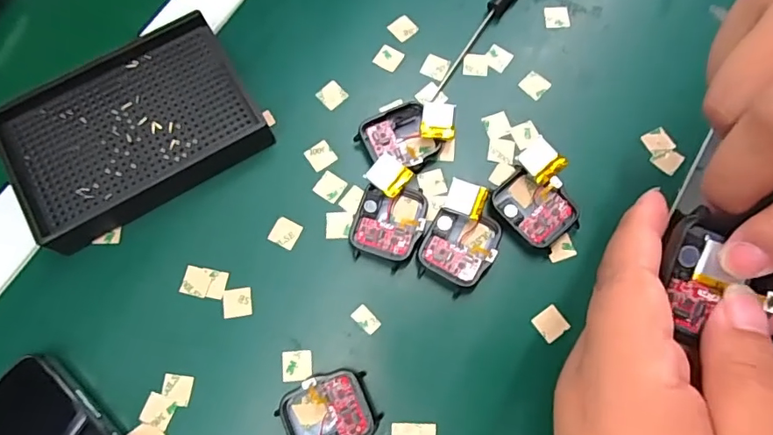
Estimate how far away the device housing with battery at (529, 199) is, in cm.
28.0
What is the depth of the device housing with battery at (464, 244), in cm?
27.6
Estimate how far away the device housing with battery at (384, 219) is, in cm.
27.9
